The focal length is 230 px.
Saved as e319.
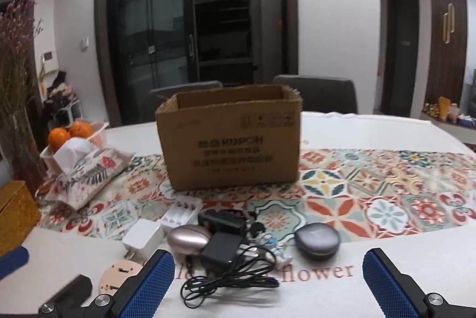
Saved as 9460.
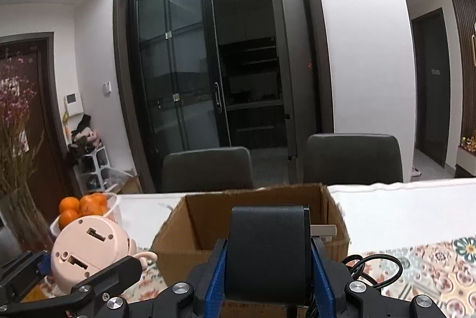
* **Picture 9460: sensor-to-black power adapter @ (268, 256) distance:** 10.1 centimeters.
